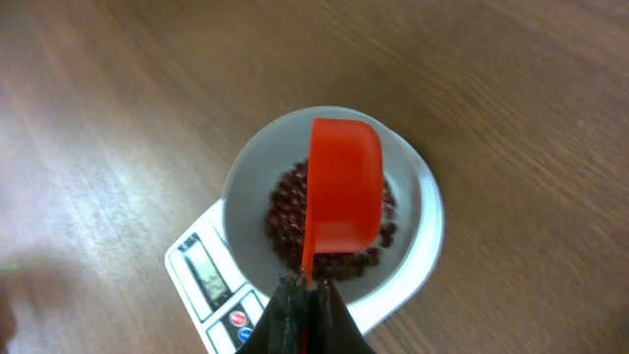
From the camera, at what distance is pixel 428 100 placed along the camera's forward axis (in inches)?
10.84

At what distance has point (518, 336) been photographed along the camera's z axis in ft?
0.688

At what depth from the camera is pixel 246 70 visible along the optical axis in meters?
0.344

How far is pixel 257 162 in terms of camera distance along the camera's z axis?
217mm

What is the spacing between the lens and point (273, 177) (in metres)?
0.228

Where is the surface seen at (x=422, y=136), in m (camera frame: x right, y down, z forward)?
(0.093, -0.034, 0.268)

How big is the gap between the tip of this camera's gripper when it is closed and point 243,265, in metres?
0.105

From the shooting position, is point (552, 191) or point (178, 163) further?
point (178, 163)

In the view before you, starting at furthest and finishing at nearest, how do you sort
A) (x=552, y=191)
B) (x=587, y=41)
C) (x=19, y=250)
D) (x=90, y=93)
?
1. (x=90, y=93)
2. (x=19, y=250)
3. (x=587, y=41)
4. (x=552, y=191)

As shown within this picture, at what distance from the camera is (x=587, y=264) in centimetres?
21.1

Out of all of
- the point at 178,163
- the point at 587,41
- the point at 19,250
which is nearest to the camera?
the point at 587,41

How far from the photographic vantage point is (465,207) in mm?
242

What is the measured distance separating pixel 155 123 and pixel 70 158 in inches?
4.94

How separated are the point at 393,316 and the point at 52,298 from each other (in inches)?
13.64

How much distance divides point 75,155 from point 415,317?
1.354 ft

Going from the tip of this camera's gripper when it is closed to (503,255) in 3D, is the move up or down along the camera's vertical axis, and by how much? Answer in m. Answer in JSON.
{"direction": "down", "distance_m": 0.021}

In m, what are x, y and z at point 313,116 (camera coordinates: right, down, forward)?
(0.001, -0.038, 0.205)

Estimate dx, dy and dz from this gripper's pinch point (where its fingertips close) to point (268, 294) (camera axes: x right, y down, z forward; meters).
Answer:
(-0.024, 0.031, 0.084)

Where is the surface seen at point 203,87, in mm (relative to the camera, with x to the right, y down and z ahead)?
(-120, -99, 354)

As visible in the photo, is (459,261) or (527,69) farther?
(527,69)

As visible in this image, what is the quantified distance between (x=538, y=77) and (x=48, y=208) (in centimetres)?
51.8

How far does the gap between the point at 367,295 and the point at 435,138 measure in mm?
154

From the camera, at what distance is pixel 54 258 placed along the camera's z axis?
1.134ft

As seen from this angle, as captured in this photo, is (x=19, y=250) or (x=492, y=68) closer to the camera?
(x=492, y=68)

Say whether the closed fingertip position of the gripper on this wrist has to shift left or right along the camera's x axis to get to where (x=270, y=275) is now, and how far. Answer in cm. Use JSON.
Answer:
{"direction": "left", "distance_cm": 2.5}

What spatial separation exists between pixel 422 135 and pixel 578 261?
0.453 ft

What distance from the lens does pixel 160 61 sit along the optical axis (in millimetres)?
387
